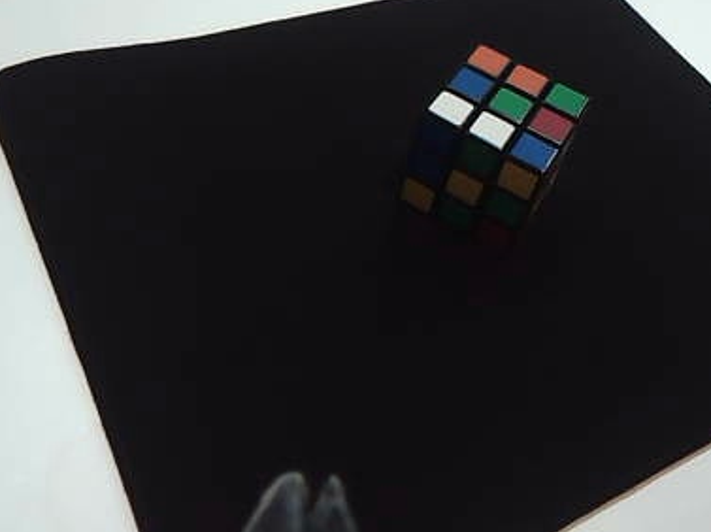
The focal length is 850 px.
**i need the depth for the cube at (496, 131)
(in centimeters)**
I'd say 35.0 cm.

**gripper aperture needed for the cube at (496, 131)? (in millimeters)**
I'd put it at 58 mm.

